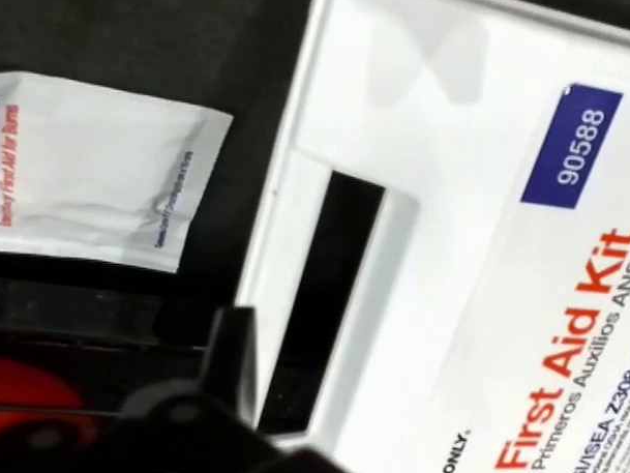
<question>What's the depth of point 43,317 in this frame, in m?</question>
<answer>0.319 meters.</answer>
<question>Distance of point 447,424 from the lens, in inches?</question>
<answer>10.4 inches.</answer>
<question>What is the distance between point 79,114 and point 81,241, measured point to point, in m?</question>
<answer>0.077 meters.</answer>
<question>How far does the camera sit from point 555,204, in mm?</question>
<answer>233 millimeters.</answer>
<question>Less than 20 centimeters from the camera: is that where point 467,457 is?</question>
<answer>No.</answer>
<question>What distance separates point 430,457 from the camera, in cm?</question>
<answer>26.9 centimeters.</answer>
